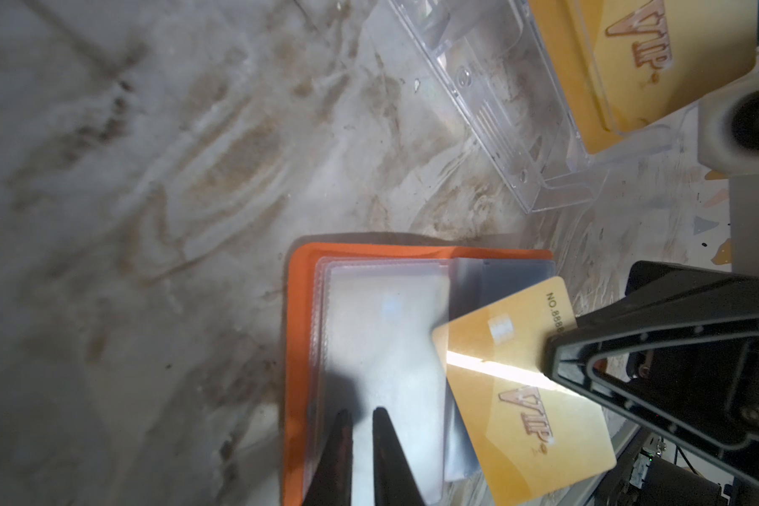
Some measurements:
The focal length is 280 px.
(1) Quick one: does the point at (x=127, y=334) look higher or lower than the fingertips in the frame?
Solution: Higher.
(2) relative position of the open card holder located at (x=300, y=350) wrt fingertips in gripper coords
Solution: Left 1.9cm, up 2.5cm and forward 0.8cm.
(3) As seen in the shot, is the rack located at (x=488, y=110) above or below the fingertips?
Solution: Above.
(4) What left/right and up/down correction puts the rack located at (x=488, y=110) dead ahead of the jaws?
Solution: Right 6.2cm and up 8.9cm.
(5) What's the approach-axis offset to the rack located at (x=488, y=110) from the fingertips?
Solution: Roughly 9.0cm.
